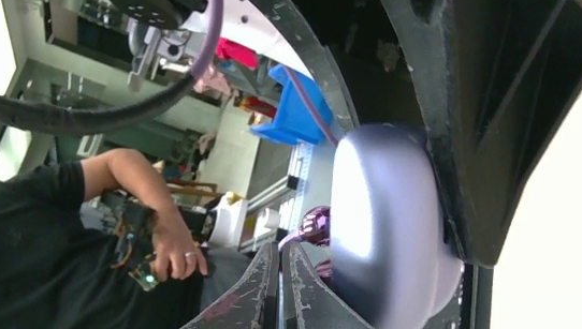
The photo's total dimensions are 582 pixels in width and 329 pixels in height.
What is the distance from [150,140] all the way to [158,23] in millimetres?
5379

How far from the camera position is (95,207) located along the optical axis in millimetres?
1075

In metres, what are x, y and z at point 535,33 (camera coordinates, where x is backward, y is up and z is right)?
(-0.129, 0.036, 0.068)

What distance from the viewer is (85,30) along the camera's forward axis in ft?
16.754

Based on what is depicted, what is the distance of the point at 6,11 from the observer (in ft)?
15.962

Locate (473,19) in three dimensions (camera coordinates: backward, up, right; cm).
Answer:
(-12.8, 4.0, 5.0)

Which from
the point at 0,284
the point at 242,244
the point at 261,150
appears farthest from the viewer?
the point at 261,150

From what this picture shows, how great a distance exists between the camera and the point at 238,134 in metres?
5.043

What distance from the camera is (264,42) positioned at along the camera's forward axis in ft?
1.513

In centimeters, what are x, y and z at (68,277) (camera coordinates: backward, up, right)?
(-94.0, -23.1, -45.6)

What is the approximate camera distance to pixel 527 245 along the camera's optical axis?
418mm

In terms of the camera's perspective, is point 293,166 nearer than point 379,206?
No

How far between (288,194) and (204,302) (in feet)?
1.017

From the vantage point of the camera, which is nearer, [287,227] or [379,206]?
[379,206]

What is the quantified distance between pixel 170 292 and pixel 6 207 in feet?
1.255

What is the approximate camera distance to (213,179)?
5.344 meters

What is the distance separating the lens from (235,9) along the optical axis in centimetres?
43.2

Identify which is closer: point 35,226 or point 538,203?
point 538,203

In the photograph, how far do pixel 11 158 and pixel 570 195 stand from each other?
5.681 metres

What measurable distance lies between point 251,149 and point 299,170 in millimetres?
3582

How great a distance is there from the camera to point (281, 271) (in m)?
0.115

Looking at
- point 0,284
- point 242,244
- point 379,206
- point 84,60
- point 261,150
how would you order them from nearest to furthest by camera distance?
point 379,206, point 0,284, point 242,244, point 261,150, point 84,60
